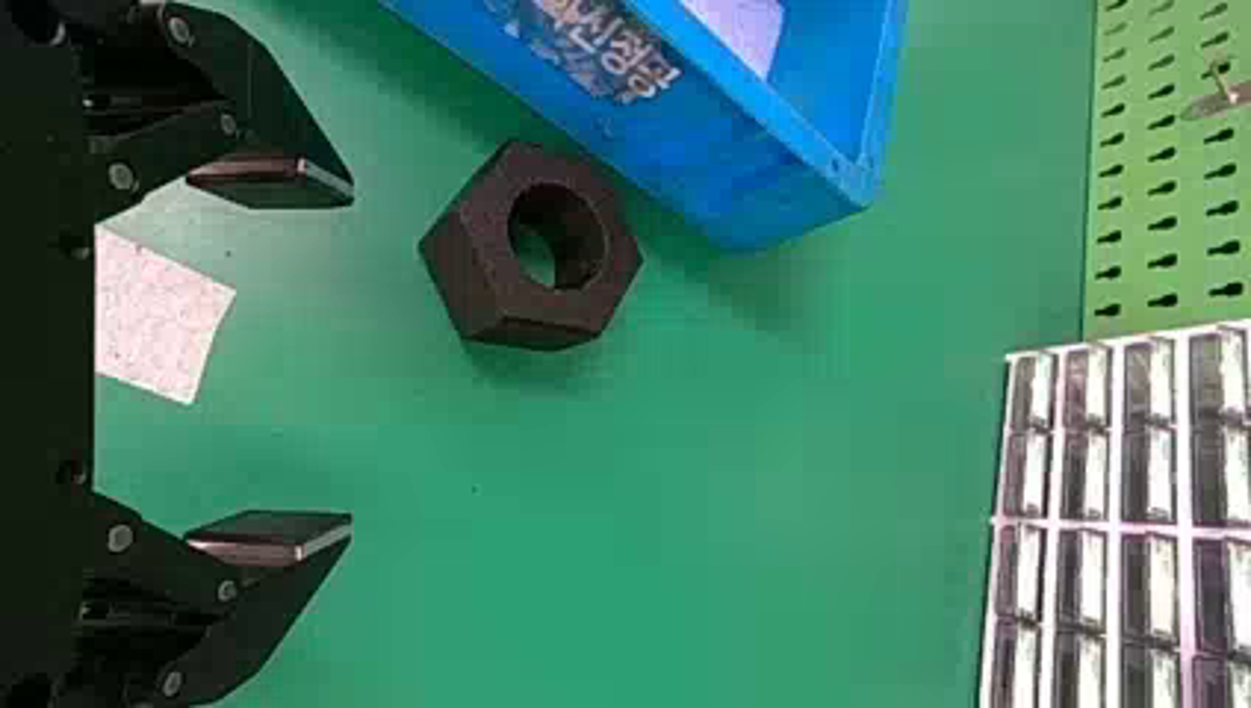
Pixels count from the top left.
Q1. Would a person carrying the blue bin seen at (753, 146) over to the nut have to move it toward the right or the left side of the photo?
[1] right
[2] left
A1. 2

Q2. If the fingers spread to 40 mm, is the nut too wide for them?
[1] No
[2] Yes
A2. 2

